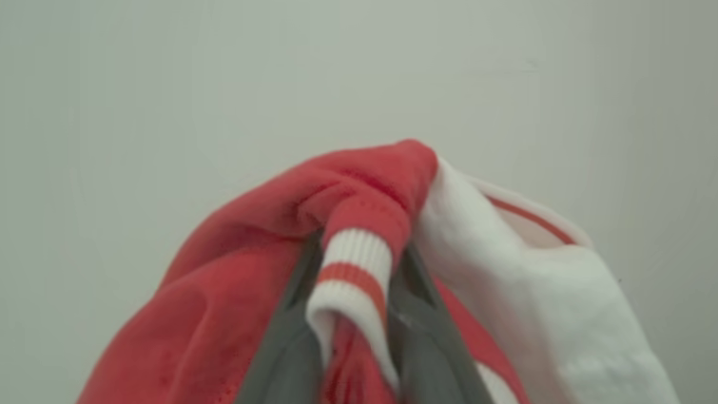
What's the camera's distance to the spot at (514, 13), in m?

0.506

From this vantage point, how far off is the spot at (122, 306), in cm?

39.0

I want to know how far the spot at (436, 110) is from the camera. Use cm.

48.4

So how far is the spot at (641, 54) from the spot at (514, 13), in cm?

18.7

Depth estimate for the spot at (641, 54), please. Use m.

0.569

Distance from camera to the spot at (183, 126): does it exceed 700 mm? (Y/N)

N

